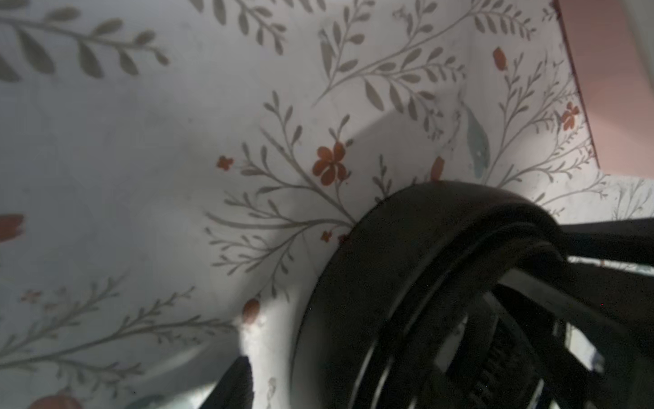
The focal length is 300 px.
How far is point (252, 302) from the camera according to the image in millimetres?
97

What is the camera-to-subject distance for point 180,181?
0.080 m

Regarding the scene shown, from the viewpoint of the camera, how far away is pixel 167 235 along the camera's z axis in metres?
0.081

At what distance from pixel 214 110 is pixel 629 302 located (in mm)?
115

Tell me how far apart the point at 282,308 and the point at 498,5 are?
133mm

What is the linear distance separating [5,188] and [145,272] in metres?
0.033

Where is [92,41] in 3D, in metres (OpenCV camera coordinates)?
(-0.051, -0.033, 0.066)

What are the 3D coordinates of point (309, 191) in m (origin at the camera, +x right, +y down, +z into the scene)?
(-0.006, -0.004, 0.097)

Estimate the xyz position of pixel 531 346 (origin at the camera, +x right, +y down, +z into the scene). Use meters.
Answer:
(0.076, 0.049, 0.111)

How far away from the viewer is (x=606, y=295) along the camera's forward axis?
79 mm

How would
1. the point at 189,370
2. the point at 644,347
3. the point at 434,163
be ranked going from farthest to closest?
1. the point at 434,163
2. the point at 189,370
3. the point at 644,347

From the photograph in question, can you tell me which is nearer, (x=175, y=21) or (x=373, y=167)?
(x=175, y=21)

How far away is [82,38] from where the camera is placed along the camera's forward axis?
6.5cm

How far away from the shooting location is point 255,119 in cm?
8.5

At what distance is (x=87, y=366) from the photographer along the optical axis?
0.262 ft

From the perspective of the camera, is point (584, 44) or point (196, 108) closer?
point (196, 108)

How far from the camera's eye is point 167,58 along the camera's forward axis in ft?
0.237

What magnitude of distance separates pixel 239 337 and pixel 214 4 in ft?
0.291

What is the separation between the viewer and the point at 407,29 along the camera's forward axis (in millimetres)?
99

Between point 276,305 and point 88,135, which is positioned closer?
point 88,135

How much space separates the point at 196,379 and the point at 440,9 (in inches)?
5.48

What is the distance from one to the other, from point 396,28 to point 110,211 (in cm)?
9.6

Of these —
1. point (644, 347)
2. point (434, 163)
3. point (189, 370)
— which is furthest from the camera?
point (434, 163)
